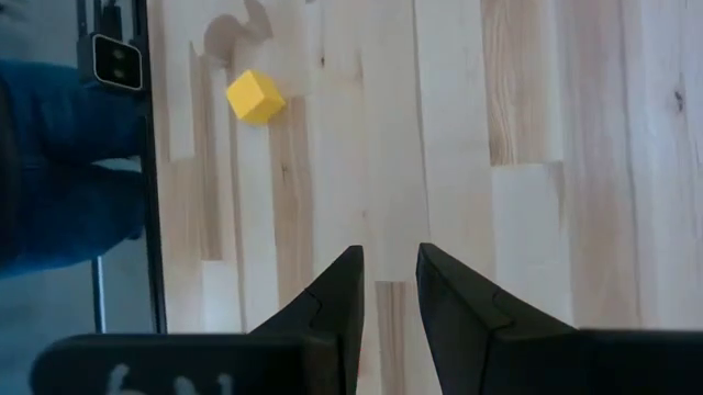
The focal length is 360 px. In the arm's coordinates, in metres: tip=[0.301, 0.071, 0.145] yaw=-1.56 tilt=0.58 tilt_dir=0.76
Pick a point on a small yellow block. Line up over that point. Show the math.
Small yellow block: pixel (255, 98)
Spot straight below the gripper: (460, 237)
Error right in the picture ~ -0.149 m
Error up in the picture ~ 0.107 m
Picture right, in the arm's axes = (cos(yaw), sin(yaw)) = (cos(-1.56), sin(-1.56)) = (0.011, -1.000)
Picture up, in the arm's axes = (-sin(yaw), cos(yaw)) = (1.000, 0.011)
Move = error right * picture right + error up * picture up = -0.149 * (0.011, -1.000) + 0.107 * (1.000, 0.011) = (0.105, 0.150) m
Goal = tip + move = (0.301, 0.071) + (0.105, 0.150) = (0.406, 0.221) m
Distance to move = sqrt(0.105**2 + 0.150**2) = 0.183 m
Lined up before the move (within 0.02 m)? 0.183 >= 0.02, so no
